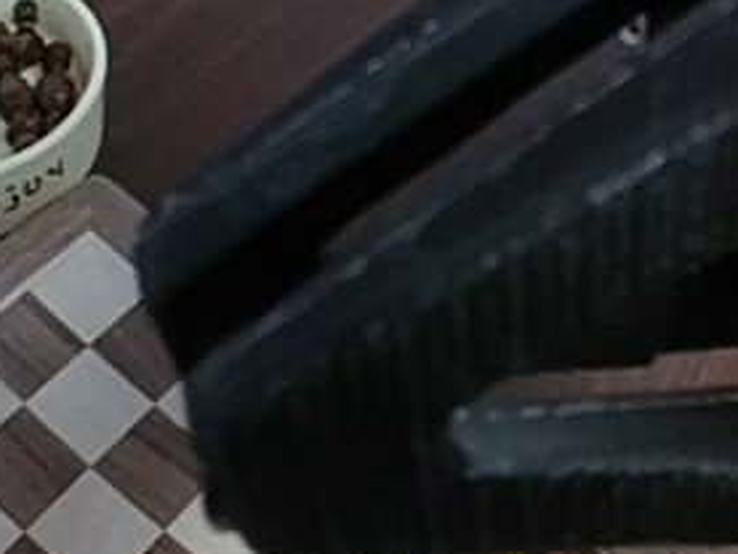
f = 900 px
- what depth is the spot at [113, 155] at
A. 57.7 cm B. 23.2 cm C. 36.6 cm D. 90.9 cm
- C
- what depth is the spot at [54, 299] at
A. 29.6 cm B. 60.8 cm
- A
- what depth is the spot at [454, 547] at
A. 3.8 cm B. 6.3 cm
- B
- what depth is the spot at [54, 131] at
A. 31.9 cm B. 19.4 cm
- A
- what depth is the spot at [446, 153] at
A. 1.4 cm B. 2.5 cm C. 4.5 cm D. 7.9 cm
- D
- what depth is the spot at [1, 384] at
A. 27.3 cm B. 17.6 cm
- A
